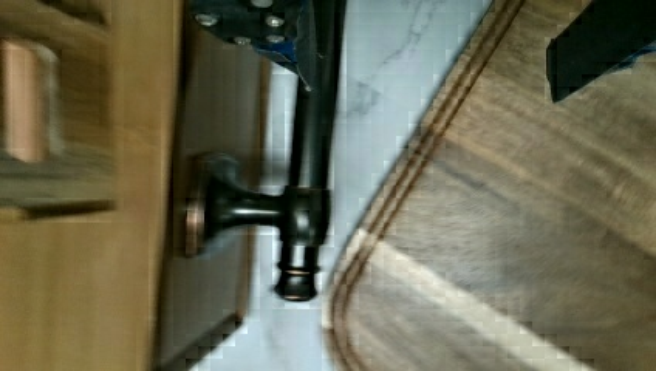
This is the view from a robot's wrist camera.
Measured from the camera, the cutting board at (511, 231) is 11.0 in away.
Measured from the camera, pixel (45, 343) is 8.1 in away.
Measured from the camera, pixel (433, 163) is 11.2 in away.
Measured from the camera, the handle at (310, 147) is 9.0 in away.
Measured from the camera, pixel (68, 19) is 6.8 in away.
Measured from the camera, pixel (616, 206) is 10.6 in away.
